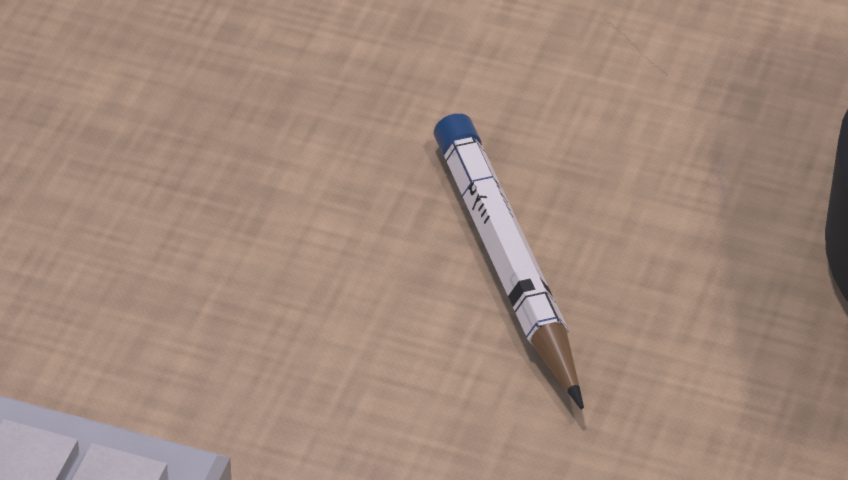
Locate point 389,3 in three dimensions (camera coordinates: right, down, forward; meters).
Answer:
(-0.008, -0.056, 0.738)

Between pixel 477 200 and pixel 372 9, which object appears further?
pixel 372 9

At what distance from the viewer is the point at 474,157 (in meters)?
0.690

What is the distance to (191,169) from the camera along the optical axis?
27.49 inches

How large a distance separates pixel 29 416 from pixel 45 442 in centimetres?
1.1

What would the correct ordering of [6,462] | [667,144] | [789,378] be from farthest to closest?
[667,144]
[789,378]
[6,462]

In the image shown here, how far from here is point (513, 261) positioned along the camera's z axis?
667 millimetres

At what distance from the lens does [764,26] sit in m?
0.734

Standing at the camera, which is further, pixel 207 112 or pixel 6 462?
pixel 207 112

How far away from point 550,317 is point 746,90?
0.093 metres

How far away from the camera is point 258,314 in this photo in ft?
2.190

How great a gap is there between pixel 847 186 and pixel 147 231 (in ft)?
0.500

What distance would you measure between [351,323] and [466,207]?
4.3 centimetres

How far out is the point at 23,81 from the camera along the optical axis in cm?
71.8

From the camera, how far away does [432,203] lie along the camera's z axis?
0.692 m

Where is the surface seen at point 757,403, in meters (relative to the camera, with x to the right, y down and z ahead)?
(0.069, 0.034, 0.651)

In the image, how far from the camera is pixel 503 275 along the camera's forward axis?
66.8cm

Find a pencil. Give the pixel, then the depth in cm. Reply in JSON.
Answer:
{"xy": [508, 247], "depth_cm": 67.0}
